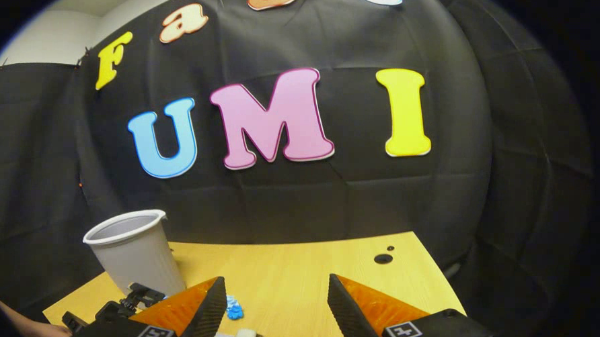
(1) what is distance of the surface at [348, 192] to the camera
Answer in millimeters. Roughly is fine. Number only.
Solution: 633
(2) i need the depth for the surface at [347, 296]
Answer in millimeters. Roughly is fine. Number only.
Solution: 106
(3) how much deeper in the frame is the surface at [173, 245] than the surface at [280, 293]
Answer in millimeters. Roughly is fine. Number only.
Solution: 297
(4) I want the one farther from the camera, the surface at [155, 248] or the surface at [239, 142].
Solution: surface at [239, 142]
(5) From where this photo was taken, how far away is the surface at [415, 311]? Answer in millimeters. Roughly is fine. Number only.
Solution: 78
